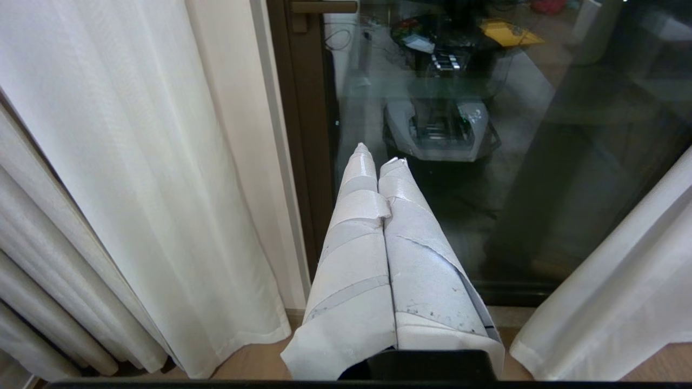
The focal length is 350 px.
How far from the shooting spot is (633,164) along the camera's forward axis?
34.80 inches

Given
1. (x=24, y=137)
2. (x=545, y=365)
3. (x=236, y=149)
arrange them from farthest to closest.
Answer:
1. (x=545, y=365)
2. (x=236, y=149)
3. (x=24, y=137)

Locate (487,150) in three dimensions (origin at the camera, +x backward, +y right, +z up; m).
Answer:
(-0.895, 0.355, 0.122)

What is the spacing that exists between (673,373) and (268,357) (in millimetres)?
1302

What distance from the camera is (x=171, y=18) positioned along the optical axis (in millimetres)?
531

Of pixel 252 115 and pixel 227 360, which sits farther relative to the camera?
pixel 227 360

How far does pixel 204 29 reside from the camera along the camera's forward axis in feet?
2.030

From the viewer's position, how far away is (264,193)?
34.61 inches

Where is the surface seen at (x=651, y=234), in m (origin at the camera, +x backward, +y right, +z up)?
(-0.782, 0.682, -0.083)

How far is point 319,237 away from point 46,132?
0.726m

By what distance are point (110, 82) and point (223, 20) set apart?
21.2 cm

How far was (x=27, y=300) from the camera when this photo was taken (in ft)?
2.774

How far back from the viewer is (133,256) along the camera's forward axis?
2.394 feet

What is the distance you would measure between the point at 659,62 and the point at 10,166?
1246 mm

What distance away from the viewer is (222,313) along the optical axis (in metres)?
1.054

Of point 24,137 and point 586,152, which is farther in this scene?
point 586,152

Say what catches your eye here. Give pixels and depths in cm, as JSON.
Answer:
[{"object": "wood floor", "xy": [254, 367], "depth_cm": 115.1}]

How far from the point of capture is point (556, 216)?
1.029 meters
